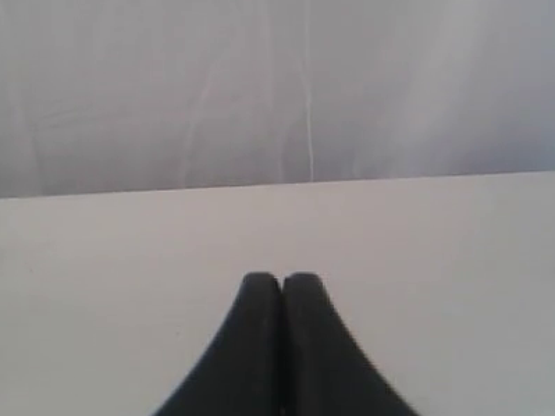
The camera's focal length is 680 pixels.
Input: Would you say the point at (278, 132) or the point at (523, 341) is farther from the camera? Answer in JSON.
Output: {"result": "point at (278, 132)"}
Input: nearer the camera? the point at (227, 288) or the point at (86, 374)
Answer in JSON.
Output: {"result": "point at (86, 374)"}
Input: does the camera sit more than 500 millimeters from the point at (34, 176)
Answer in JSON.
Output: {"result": true}
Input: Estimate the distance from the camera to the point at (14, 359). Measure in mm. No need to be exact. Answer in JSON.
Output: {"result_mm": 487}
